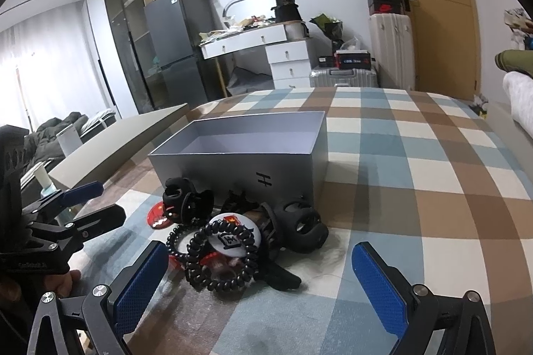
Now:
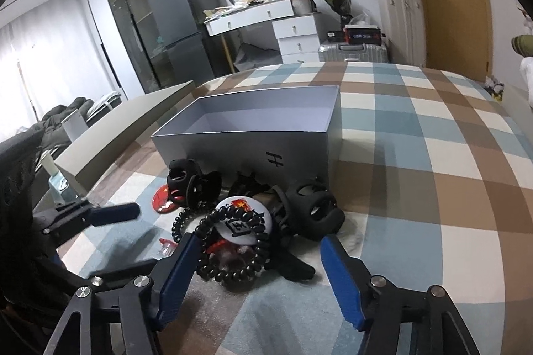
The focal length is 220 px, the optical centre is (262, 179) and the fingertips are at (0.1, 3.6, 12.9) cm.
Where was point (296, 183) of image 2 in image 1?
[283, 201]
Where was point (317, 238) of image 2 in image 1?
[303, 250]
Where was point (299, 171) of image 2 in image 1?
[286, 190]
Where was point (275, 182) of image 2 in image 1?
[264, 199]
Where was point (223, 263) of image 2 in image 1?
[215, 274]
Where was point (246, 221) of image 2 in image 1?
[236, 235]
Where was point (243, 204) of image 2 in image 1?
[234, 219]
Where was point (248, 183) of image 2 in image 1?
[238, 201]
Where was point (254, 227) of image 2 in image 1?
[244, 240]
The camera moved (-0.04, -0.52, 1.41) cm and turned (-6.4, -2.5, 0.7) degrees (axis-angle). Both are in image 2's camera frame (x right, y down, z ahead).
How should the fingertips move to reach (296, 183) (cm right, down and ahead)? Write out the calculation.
Same point in image 1: (283, 201)
Lens distortion: small
Without the rotation = (283, 201) rotated by (6.4, 2.5, -0.7) degrees = (293, 176)
Parallax in y = 176 - 183 = -7 px, too small to triangulate
Depth by eye: about 15.9 cm
Right of the camera = (x - centre x) * depth / focal length = (296 - 262) * 15.9 / 220 = 2.5 cm
Down from the camera = (y - centre y) * depth / focal length = (183 - 179) * 15.9 / 220 = 0.3 cm
Offset = (right, down, depth) - fingertips = (2.5, 0.3, 15.9) - (0.1, 3.6, 12.9) = (2.4, -3.3, 3.0) cm
Would closing now pinch that exact spot? no
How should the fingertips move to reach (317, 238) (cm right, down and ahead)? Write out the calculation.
Same point in image 1: (303, 250)
Lens distortion: small
Without the rotation = (303, 250) rotated by (6.4, 2.5, -0.7) degrees = (312, 224)
Parallax in y = 224 - 238 = -14 px
Pixels from centre = 224 - 179 = 45 px
Depth = (focal length * move down - pixels from centre * move ahead) / parallax = (220 * (-0.52) - 45 * 1.41) / (-14) = (-114.4 - 63.45) / (-14) = -177.85 / (-14) = 12.7 cm
Right of the camera: about 3.3 cm
Down from the camera: about 3.6 cm
Offset = (right, down, depth) - fingertips = (3.3, 3.6, 12.7) - (0.1, 3.6, 12.9) = (3.2, 0.0, -0.2) cm
Would closing now pinch that exact spot? maybe
